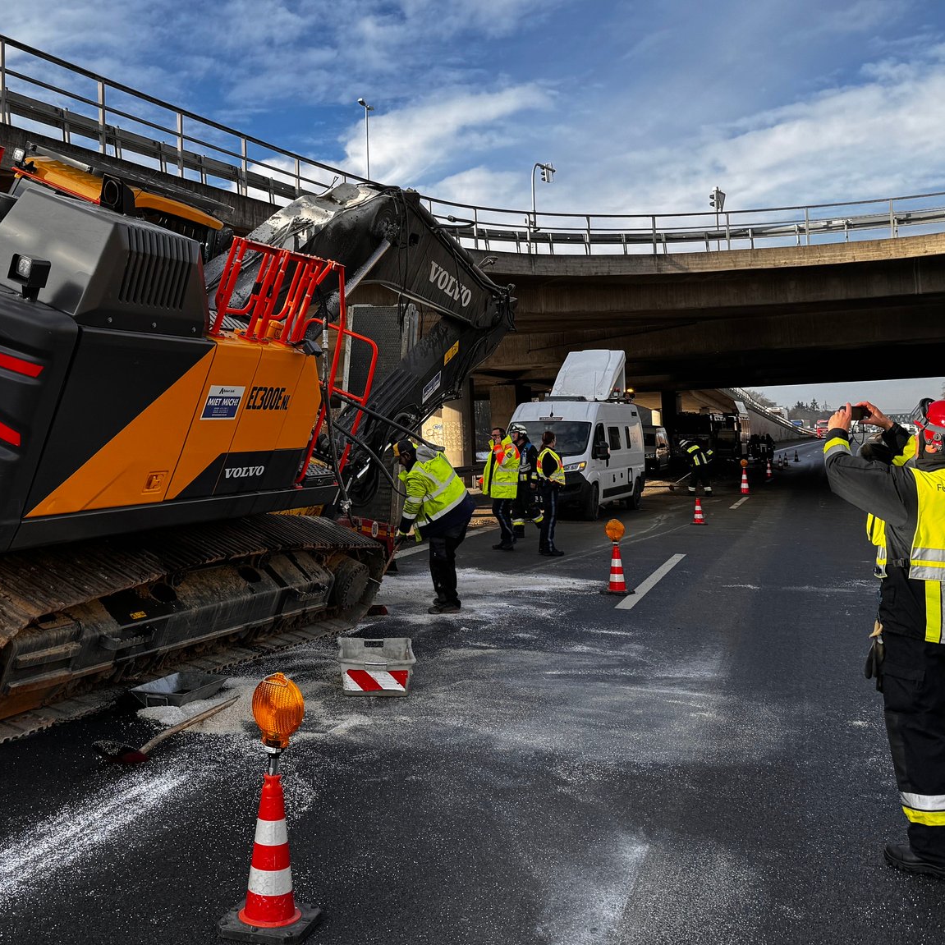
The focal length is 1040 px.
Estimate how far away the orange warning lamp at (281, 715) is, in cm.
353.3
